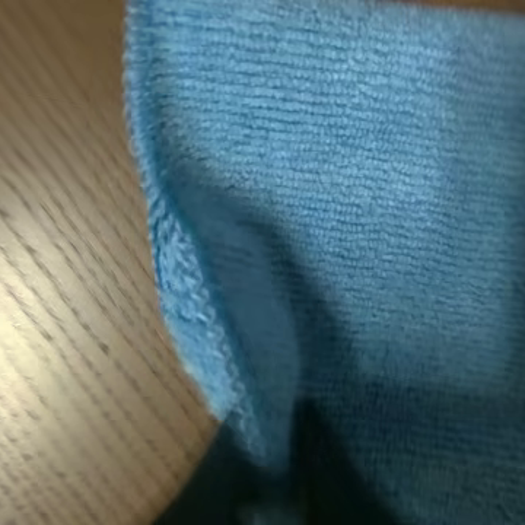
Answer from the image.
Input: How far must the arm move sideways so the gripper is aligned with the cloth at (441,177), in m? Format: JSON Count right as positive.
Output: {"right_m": 0.04}
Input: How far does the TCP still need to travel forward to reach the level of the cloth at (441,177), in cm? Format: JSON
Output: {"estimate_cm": 3}
